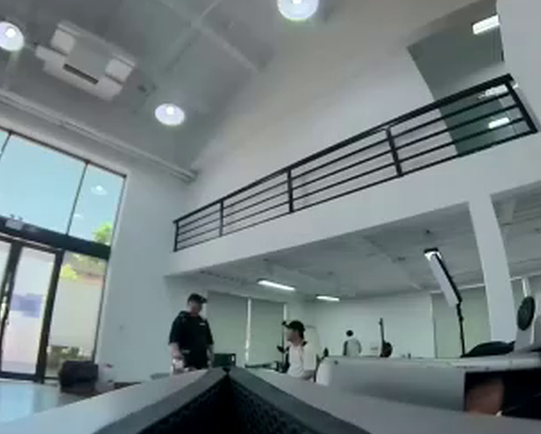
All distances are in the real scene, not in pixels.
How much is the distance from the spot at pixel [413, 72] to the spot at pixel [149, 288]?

Roughly 5.87 metres

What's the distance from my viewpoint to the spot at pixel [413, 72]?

Roughly 3.32 metres

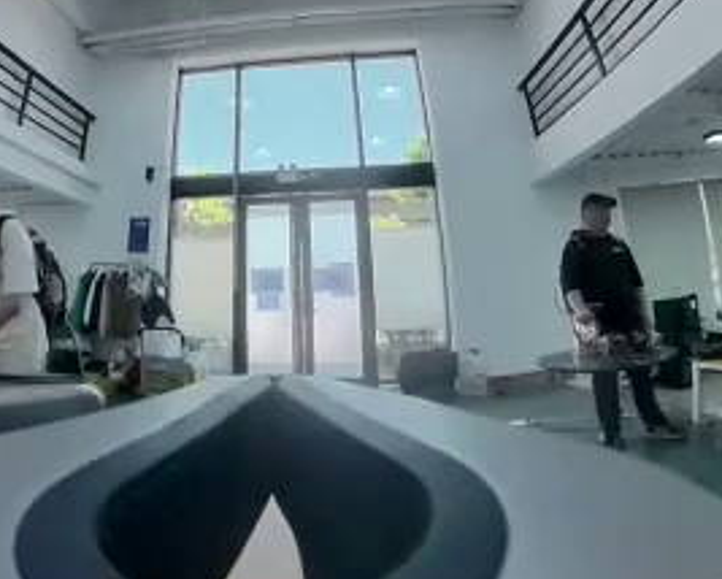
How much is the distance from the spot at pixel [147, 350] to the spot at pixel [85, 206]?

Roughly 2.49 metres

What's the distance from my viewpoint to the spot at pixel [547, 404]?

Roughly 4.28 metres

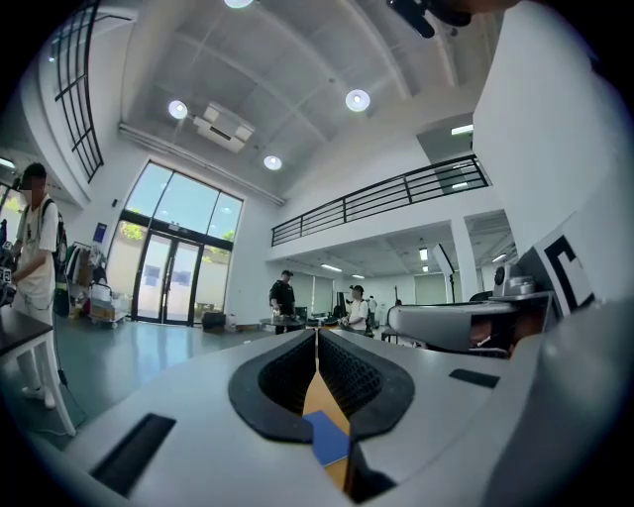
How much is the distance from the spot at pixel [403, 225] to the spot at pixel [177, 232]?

Roughly 5.72 metres

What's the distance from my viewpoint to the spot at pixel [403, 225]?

Roughly 2.54 metres

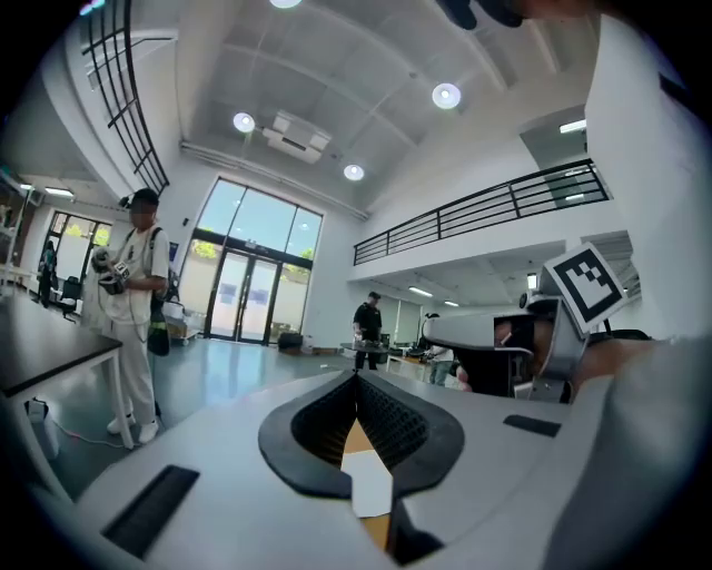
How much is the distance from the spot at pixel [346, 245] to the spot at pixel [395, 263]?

Roughly 2.34 metres

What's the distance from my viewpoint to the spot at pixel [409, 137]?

Roughly 3.64 metres

